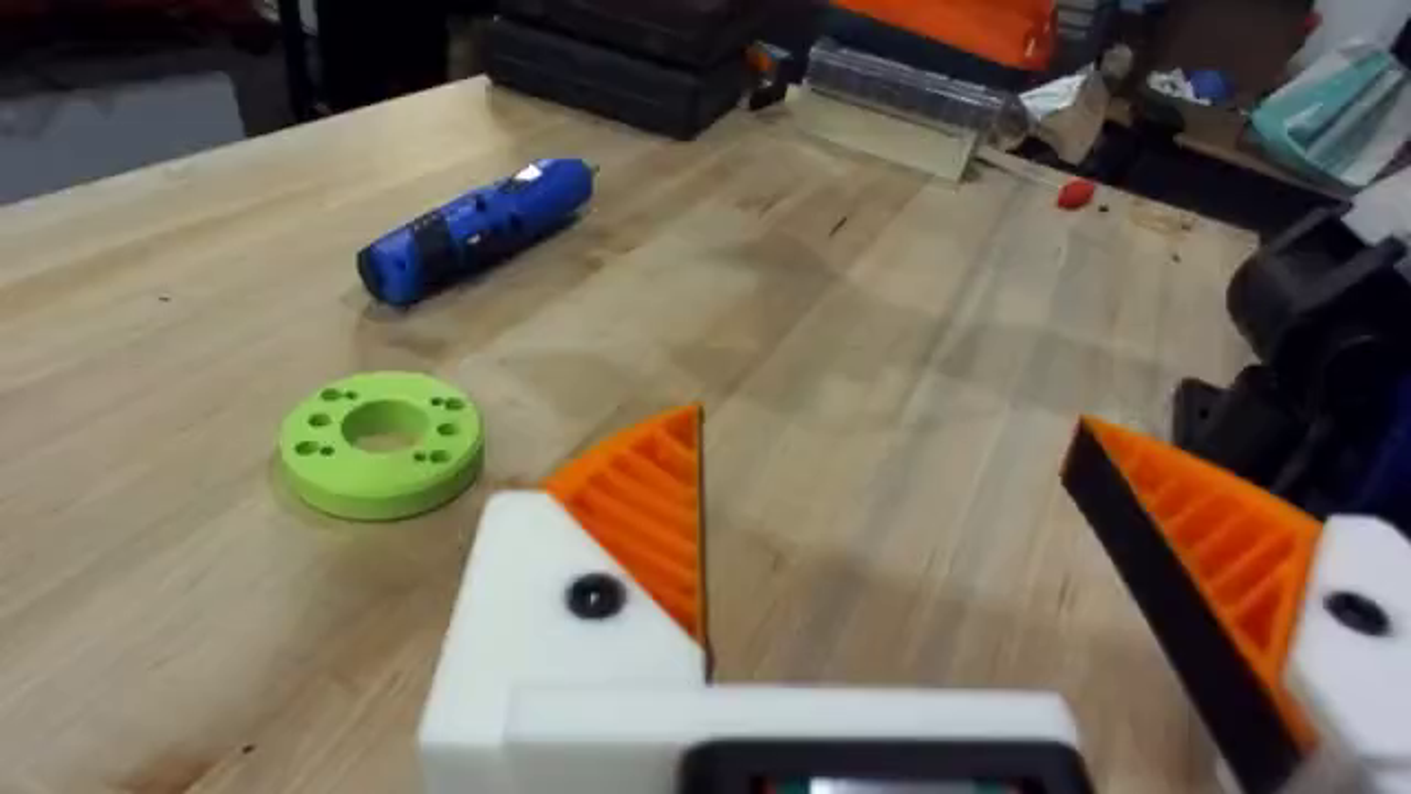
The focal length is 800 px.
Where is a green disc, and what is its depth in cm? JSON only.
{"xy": [384, 433], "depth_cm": 39.3}
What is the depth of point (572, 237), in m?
0.590
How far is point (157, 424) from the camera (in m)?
0.379
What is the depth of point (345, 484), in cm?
34.3
